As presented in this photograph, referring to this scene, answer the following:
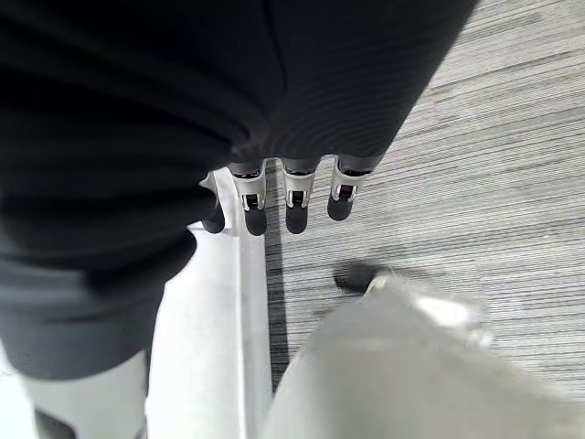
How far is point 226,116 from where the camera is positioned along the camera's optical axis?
0.197ft

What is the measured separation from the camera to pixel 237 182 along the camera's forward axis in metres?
0.136

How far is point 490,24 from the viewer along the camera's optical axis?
597 mm

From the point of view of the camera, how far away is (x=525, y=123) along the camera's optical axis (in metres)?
0.555

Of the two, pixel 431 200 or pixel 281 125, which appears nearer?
pixel 281 125

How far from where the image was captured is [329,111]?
0.228 ft

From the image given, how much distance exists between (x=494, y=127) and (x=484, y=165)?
3.04 inches

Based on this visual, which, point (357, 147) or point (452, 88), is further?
point (452, 88)

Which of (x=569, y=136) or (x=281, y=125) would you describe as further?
(x=569, y=136)

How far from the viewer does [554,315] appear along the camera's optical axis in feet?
1.681

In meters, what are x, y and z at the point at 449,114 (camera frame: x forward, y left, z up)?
(0.608, -0.358, 0.249)

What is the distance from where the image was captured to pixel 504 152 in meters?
0.564

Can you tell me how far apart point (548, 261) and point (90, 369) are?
27.65 inches

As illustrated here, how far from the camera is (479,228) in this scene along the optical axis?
1.861 feet

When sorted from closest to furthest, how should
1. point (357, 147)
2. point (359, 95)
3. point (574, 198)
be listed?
point (359, 95)
point (357, 147)
point (574, 198)

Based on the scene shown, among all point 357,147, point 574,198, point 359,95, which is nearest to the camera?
point 359,95

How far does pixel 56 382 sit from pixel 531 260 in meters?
0.697

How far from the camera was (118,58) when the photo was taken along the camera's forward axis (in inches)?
1.72

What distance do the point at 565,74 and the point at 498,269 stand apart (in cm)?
39.2

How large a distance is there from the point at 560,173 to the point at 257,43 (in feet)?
2.336

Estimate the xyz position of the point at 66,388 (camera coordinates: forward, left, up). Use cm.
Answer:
(6.3, 4.6, -3.4)

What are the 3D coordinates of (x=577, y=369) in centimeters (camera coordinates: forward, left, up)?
(49.2, -52.0, -23.8)

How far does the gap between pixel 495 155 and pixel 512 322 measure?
0.319 m
